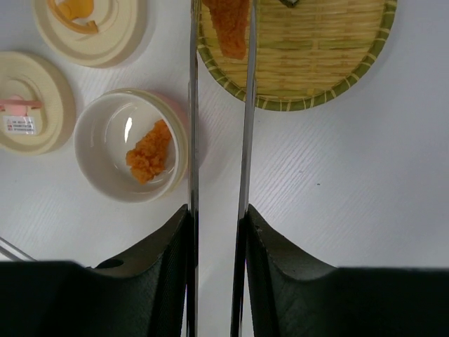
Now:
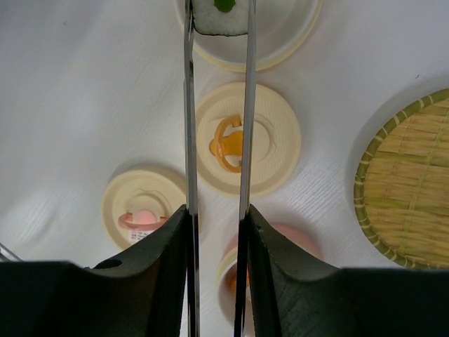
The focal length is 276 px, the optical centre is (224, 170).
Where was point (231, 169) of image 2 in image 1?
[74, 27]
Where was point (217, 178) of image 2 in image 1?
[74, 50]
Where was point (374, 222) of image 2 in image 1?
[222, 64]
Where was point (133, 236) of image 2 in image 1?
[9, 128]
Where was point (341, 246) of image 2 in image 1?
[207, 106]
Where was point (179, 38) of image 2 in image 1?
out of view
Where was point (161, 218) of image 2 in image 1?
[31, 104]
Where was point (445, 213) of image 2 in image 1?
[289, 47]
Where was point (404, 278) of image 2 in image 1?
on the gripper
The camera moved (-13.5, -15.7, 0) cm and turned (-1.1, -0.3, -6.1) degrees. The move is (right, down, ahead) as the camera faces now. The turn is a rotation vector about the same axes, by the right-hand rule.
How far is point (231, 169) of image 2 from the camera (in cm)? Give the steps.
Match in image 1: (74, 27)
Lens distortion: small
Without the rotation = (74, 27) rotated by (1.1, 0.3, 6.1) degrees = (91, 5)
Shift in y = 5 − 169 = -164 px
Pixels from centre = 5 − 170 = -165 px
Depth = (focal length × move down − pixels from centre × move ahead) ÷ shift = (276 × (-15.7) − (-165) × 0) ÷ (-164) = (-4333.2 − 0) ÷ (-164) = -4333.2 ÷ (-164) = 26.4 cm
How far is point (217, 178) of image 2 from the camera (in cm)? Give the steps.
Match in image 1: (74, 50)
Lens distortion: small
Without the rotation = (74, 50) rotated by (1.1, 0.3, 6.1) degrees = (88, 29)
Shift in y = 29 − 178 = -149 px
Pixels from centre = 29 − 170 = -141 px
Depth = (focal length × move down − pixels from centre × move ahead) ÷ shift = (276 × (-15.7) − (-141) × 0) ÷ (-149) = (-4333.2 − 0) ÷ (-149) = -4333.2 ÷ (-149) = 29.1 cm
